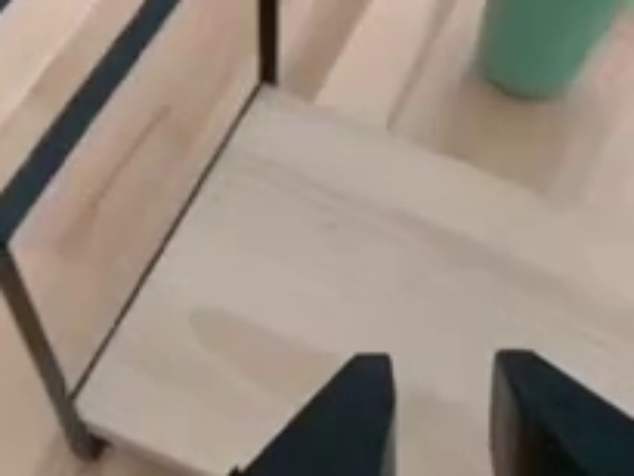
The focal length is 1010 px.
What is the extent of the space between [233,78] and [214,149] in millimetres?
52

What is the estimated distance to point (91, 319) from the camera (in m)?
0.477

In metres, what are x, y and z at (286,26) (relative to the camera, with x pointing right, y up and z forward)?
(-0.018, 0.125, 0.591)

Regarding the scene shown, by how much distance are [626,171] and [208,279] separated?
25.8 cm

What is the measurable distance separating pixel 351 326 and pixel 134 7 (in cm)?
25.5

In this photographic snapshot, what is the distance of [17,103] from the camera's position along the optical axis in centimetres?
54.0

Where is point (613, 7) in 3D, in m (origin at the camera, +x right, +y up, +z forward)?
(0.153, 0.118, 0.506)

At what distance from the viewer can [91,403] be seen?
1.349ft

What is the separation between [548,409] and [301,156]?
40.6 centimetres

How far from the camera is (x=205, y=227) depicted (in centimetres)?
46.2

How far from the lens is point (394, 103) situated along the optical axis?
57.0 centimetres

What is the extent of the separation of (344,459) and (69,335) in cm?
41.1

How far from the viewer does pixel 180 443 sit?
407mm

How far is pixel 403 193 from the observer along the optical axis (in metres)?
0.484

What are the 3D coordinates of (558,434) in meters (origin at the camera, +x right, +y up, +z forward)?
(0.020, -0.016, 0.082)

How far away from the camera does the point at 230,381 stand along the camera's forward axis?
1.390 feet

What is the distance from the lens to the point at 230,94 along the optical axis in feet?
1.833
